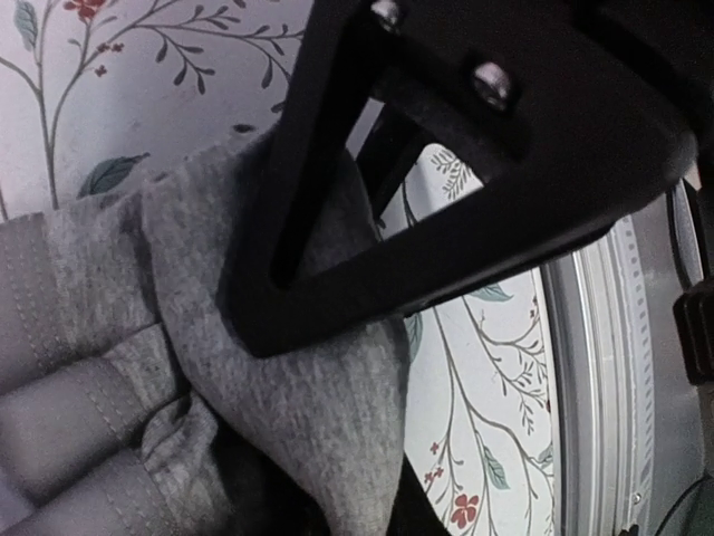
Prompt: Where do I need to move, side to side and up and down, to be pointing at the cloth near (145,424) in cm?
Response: 4 to the left, then 3 up

